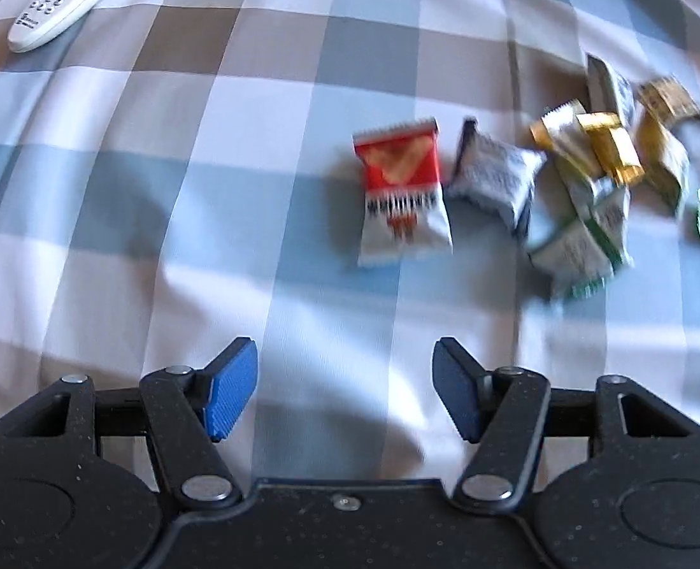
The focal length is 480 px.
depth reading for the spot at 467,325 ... 24.0 cm
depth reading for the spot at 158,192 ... 24.8 cm
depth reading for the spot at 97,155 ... 25.3 cm
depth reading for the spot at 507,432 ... 7.7 cm
